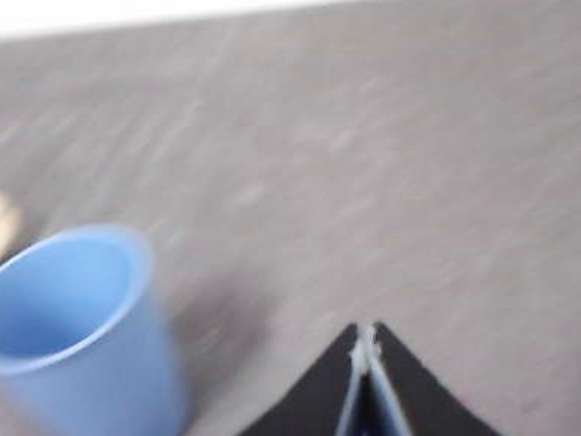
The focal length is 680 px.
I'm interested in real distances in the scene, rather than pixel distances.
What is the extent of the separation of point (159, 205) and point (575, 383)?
32.9cm

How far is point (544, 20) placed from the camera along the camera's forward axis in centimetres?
62.8

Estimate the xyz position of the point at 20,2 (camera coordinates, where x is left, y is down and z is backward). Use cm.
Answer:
(30.5, -24.7, -81.6)

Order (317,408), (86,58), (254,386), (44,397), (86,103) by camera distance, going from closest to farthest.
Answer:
(317,408) → (44,397) → (254,386) → (86,103) → (86,58)

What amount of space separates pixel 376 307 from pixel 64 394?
0.590 ft

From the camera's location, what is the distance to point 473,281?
406 millimetres

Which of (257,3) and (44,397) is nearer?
(44,397)

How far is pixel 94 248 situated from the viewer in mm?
355

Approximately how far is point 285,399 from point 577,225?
0.371m

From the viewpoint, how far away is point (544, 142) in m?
0.490

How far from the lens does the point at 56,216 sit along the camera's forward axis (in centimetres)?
55.4

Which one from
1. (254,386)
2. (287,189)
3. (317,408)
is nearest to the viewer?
(317,408)

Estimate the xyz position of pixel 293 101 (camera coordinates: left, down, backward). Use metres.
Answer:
(-0.003, -0.105, -0.613)

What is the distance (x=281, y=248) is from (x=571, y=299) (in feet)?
0.630

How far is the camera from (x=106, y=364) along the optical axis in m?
0.309

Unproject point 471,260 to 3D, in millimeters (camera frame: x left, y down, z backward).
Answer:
(-114, 27, -419)

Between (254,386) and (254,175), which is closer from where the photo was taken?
(254,386)

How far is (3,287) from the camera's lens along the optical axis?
1.108 feet

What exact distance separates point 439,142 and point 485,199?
7.8cm

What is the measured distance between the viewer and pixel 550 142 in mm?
488

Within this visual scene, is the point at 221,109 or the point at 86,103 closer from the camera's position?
the point at 221,109

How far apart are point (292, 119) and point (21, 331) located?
31.1 centimetres

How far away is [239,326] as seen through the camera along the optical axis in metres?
0.423
